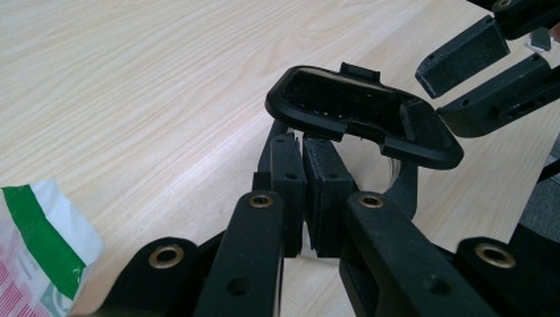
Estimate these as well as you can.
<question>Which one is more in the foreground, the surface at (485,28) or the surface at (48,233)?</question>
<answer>The surface at (48,233) sits closer.</answer>
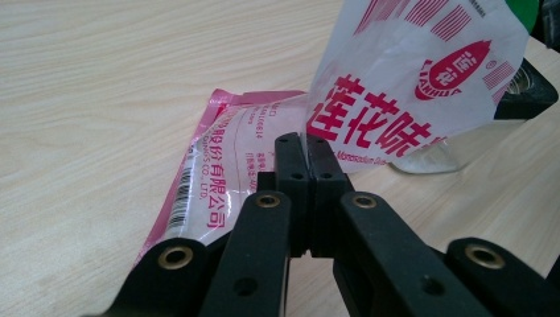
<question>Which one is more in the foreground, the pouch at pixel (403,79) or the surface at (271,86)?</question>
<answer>The pouch at pixel (403,79) sits closer.</answer>
